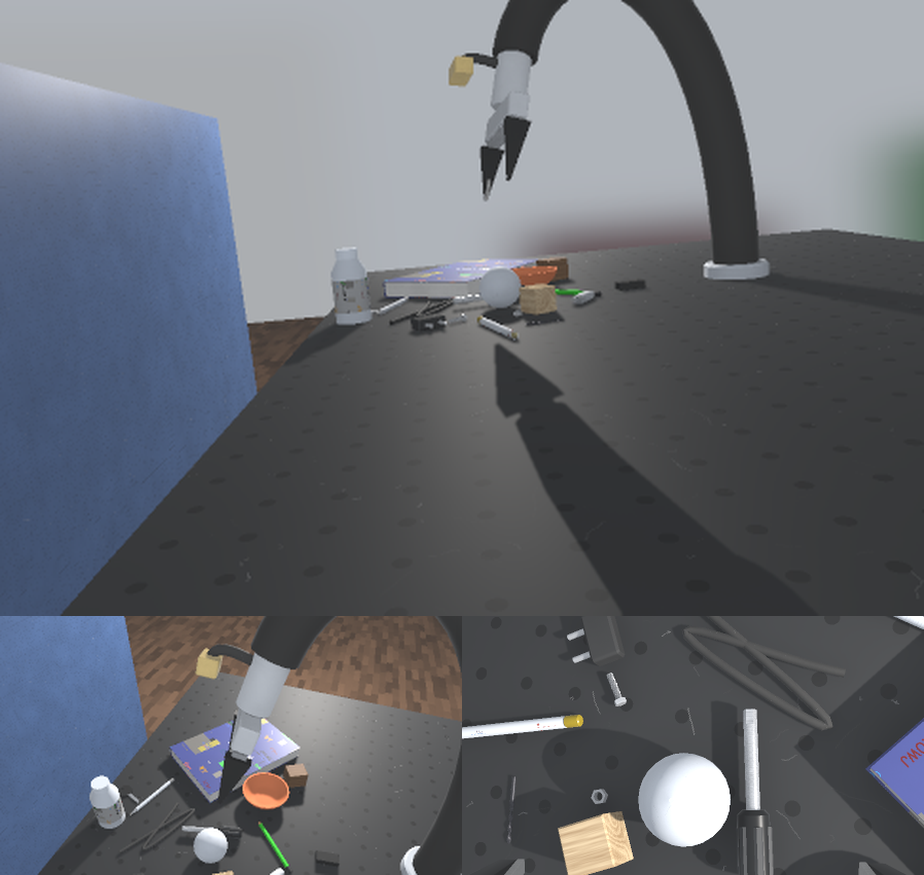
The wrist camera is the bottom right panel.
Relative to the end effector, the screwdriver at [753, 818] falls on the right.
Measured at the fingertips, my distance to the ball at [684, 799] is 10.8 cm.
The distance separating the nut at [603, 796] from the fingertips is 18.5 cm.
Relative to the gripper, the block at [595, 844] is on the left.
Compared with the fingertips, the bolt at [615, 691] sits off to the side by 5.7 cm left.
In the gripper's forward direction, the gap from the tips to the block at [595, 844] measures 13.4 cm.
